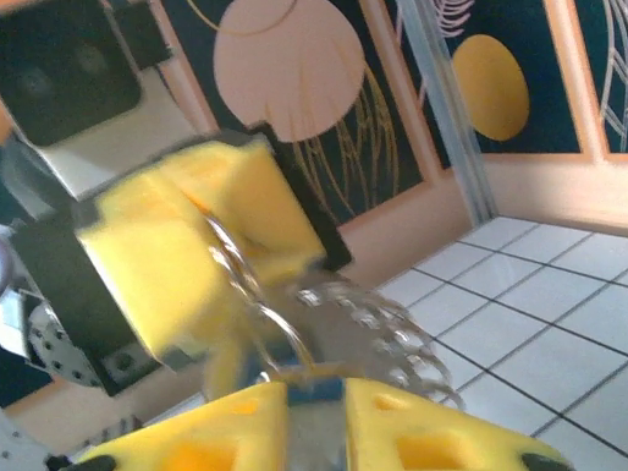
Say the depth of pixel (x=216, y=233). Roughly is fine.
4 inches
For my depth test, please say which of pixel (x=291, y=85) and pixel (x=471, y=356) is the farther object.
pixel (x=291, y=85)
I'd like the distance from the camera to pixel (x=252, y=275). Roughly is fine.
4 inches
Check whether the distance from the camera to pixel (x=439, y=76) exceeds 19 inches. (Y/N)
Y
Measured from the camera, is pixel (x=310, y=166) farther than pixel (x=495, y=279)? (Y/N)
Y
